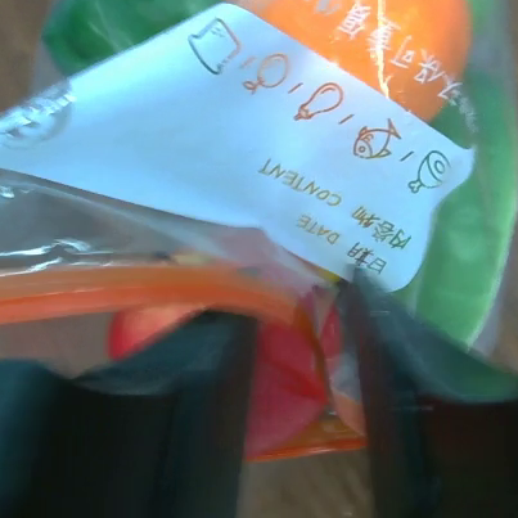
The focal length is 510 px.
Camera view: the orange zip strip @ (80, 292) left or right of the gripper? left
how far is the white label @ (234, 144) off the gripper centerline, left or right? 1.6 centimetres left
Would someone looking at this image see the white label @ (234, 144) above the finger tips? yes
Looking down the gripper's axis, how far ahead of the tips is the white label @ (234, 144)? 0.8 centimetres
